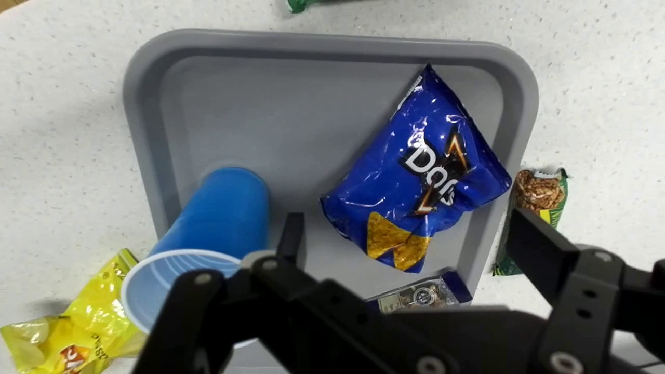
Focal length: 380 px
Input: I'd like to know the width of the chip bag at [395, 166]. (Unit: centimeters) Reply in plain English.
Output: Around 13.0 cm across.
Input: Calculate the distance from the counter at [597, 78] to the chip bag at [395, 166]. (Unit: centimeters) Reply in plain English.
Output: Roughly 17.4 cm.
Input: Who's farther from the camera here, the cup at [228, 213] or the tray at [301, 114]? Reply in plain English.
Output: Probably the tray.
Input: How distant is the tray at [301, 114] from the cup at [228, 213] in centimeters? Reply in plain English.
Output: They're about 9.6 cm apart.
